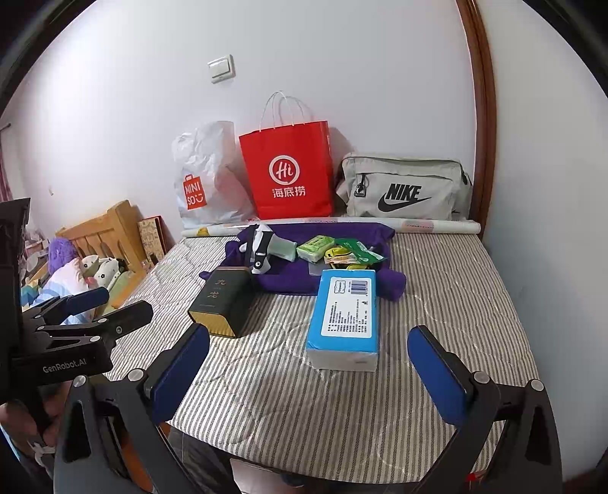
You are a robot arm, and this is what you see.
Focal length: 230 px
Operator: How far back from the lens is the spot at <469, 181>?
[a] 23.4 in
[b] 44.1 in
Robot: [a] 23.4 in
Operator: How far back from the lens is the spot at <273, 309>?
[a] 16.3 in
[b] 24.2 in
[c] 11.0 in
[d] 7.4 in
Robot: [a] 16.3 in
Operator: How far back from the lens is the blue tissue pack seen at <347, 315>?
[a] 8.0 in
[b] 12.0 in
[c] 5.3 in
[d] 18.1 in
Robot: [b] 12.0 in
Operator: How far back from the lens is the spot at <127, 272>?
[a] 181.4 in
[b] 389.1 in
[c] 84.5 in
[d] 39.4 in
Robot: [d] 39.4 in
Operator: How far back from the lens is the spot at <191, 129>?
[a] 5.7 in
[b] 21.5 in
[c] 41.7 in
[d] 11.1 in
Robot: [b] 21.5 in
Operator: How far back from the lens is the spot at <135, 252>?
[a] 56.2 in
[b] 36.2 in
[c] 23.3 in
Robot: [b] 36.2 in
